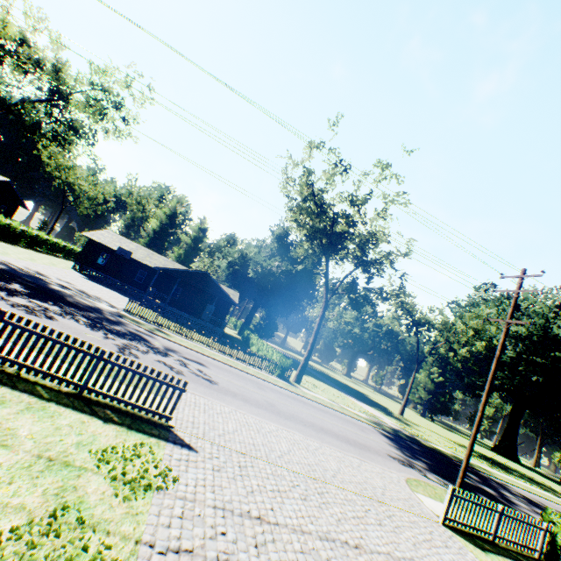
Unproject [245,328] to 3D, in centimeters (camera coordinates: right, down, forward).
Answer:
(-576, 795, 4669)

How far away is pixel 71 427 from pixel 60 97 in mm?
29352

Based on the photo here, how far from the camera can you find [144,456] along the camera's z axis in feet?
20.1

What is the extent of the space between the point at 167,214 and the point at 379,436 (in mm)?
67047

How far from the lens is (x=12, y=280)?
15.8m

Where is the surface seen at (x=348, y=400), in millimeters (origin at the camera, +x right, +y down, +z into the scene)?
(7969, 14037, 32906)

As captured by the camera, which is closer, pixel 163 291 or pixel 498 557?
pixel 498 557

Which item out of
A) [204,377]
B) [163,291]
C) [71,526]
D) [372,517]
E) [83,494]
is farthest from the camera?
[163,291]

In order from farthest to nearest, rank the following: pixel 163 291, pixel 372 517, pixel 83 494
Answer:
pixel 163 291 > pixel 372 517 > pixel 83 494

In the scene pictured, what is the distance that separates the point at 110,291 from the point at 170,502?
3062 centimetres

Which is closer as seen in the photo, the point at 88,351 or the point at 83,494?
the point at 83,494

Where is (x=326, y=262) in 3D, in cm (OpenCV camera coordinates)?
(485, -189, 2956)

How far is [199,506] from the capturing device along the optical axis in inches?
213

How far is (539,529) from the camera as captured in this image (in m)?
11.1

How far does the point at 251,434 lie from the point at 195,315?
30909 mm

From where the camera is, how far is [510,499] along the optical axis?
19.6 metres

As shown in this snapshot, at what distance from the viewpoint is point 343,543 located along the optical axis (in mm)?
6305

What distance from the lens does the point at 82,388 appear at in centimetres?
730

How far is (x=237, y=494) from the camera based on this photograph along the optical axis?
6.30 meters

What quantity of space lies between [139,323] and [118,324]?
9.32ft

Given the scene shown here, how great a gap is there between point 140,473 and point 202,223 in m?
77.5

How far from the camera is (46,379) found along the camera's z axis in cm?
726
